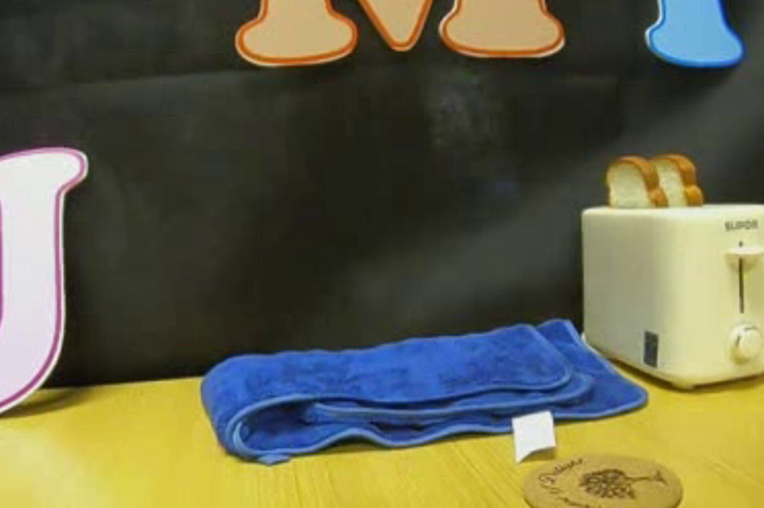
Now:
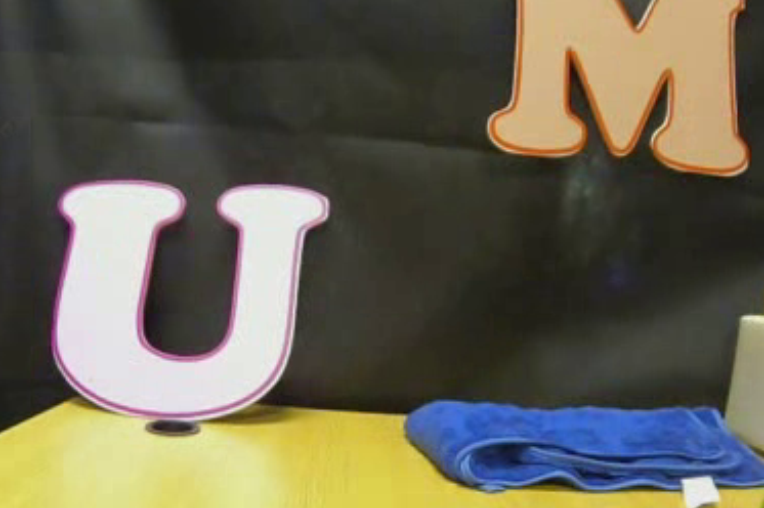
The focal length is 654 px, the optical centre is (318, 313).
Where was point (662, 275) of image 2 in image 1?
[479, 179]
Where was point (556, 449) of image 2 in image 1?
[347, 402]
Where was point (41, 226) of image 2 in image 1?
out of view
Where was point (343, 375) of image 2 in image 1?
[137, 342]
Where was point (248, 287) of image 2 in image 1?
[12, 265]
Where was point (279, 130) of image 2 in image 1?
[25, 90]
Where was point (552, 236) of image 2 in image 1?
[339, 151]
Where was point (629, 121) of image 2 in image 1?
[409, 12]
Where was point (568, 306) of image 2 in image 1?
[372, 228]
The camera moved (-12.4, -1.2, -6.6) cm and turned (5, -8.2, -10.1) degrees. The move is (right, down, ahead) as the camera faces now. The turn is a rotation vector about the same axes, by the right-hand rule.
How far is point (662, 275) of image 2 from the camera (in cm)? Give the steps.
In image 1: (479, 179)
Lens distortion: too large to triangulate
Depth ≈ 68.9 cm
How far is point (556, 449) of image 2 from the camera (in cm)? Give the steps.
In image 1: (347, 402)
Lens distortion: too large to triangulate
Depth ≈ 50.2 cm
